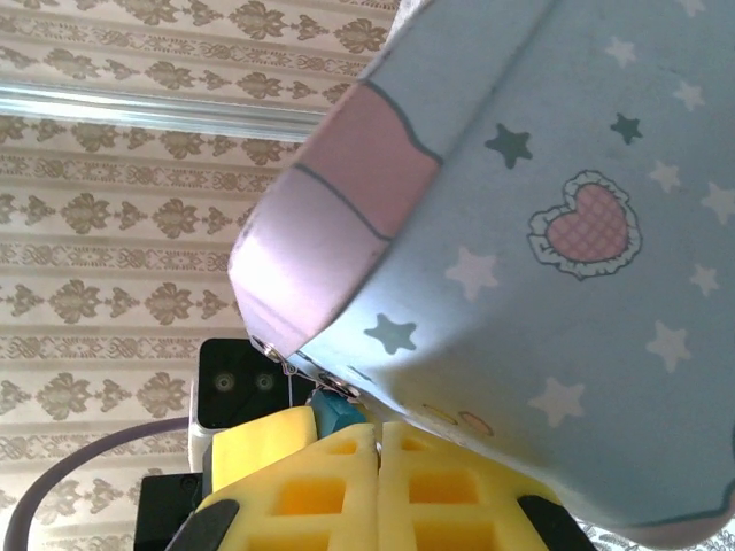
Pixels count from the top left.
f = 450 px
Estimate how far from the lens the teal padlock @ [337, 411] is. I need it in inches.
I'd say 4.5 inches.

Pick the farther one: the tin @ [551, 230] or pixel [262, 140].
Pixel [262, 140] is the more distant one.

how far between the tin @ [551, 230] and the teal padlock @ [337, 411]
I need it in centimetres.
My estimate is 7.4 centimetres.

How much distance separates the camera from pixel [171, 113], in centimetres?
Close to 74.7 centimetres.

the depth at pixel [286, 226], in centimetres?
6.0 centimetres.

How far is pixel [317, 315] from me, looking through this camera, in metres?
I'd estimate 0.065 metres.

